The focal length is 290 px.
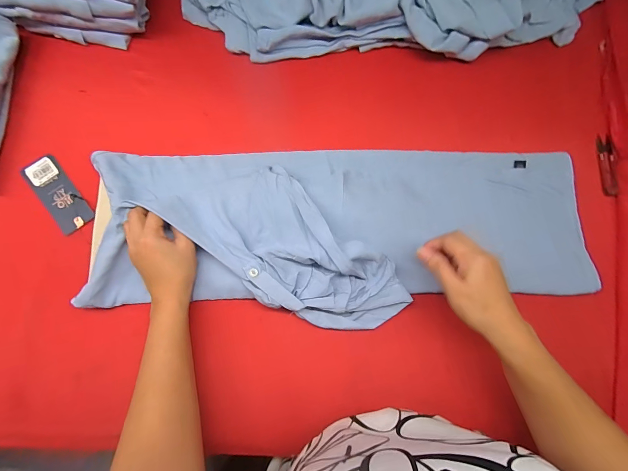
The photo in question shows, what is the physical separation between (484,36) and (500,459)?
1.742ft

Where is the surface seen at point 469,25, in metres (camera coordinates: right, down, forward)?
(0.229, -0.310, 0.427)

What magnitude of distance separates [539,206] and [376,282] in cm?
27.0

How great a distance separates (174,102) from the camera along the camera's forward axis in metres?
0.48

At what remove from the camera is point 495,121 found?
526mm

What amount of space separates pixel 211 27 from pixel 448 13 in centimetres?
36.6

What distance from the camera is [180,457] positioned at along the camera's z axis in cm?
26.8

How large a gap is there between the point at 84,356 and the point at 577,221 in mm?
705

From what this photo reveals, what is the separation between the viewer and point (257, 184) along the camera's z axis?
377 mm

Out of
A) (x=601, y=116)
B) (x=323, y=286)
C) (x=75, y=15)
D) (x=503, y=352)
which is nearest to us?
(x=503, y=352)

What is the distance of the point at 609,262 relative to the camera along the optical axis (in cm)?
41.5

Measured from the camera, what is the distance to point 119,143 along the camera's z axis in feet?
1.46

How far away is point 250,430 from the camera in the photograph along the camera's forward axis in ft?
1.24

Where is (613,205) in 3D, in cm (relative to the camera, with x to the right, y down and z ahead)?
(44.6, -4.4, 43.1)

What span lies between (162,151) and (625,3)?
84.4cm

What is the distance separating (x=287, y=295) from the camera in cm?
35.5

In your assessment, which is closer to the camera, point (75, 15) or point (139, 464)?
point (139, 464)

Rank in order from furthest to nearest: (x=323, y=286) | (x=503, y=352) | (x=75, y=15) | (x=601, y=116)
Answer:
(x=601, y=116), (x=75, y=15), (x=323, y=286), (x=503, y=352)

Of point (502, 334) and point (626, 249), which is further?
point (626, 249)

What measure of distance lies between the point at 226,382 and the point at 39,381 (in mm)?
229

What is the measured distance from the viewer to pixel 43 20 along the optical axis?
41.4 cm

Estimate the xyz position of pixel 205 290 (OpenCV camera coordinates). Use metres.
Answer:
(-0.143, 0.072, 0.380)

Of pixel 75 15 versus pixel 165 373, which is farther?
pixel 75 15
